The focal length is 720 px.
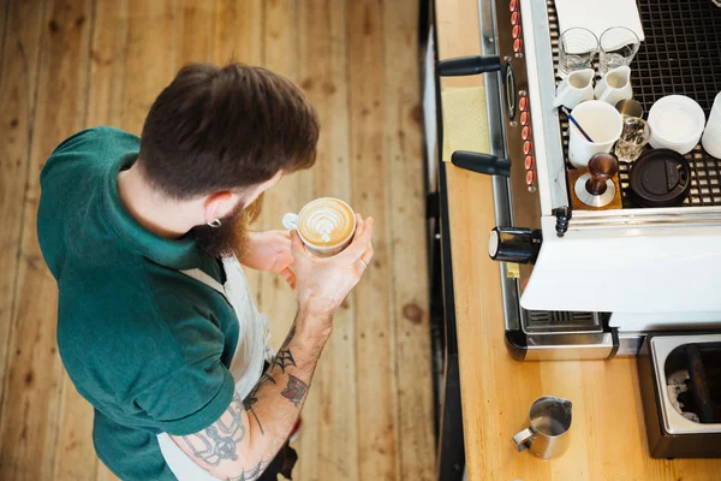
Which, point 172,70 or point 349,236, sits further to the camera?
point 172,70

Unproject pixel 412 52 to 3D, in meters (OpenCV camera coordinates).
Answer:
(0.22, -0.78, 3.01)

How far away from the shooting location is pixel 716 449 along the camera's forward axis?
1435mm

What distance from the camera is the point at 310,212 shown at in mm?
1504

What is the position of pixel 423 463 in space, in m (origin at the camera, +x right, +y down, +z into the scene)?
(0.21, 0.75, 2.42)

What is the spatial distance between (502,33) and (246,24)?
173 cm

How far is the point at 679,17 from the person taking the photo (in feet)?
4.61

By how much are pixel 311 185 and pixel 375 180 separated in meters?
0.25

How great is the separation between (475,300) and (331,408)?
38.8 inches

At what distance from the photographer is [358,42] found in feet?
9.95

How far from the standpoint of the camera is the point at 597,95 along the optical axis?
1333 millimetres

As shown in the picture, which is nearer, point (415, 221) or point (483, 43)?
point (483, 43)

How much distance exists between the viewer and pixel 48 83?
9.85ft

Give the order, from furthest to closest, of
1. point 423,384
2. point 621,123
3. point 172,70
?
point 172,70 > point 423,384 > point 621,123

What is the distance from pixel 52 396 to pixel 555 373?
5.91ft

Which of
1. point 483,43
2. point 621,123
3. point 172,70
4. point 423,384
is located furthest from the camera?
point 172,70

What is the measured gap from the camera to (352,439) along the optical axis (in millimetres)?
2449

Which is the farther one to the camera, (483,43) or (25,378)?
(25,378)

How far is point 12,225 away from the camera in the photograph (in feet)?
9.17

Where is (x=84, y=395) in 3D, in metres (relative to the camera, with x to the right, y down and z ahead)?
(-0.50, 0.28, 1.31)

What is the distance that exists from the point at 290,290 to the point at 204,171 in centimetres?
158

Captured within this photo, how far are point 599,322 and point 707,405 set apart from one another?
261 millimetres

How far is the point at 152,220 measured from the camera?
48.1 inches
